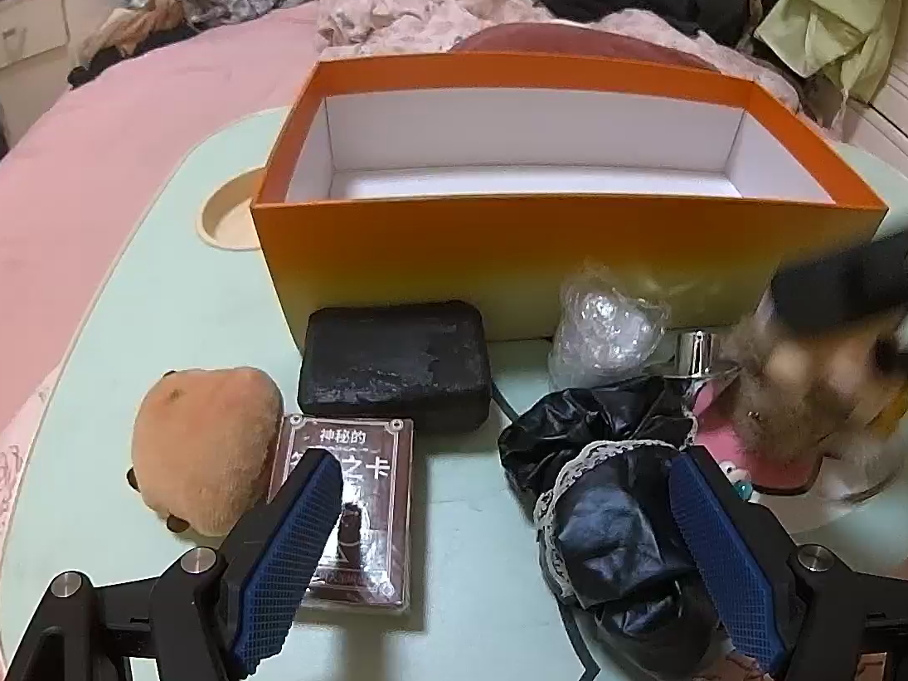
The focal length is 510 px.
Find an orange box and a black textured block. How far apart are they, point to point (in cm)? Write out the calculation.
Orange box: at (471, 176), depth ≈ 26.6 cm
Black textured block: at (415, 363), depth ≈ 15.3 cm
Gap in the image plane ≈ 9.1 cm
Depth gap = 26.6 − 15.3 = 11.3 cm
Distance = √(gap in the image plane² + depth gap²) = √(9.1² + 11.3²) = 14.5 cm
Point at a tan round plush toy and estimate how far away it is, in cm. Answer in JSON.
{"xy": [208, 427], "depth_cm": 12.5}
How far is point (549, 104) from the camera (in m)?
0.248
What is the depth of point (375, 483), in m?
0.132
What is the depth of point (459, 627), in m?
0.125
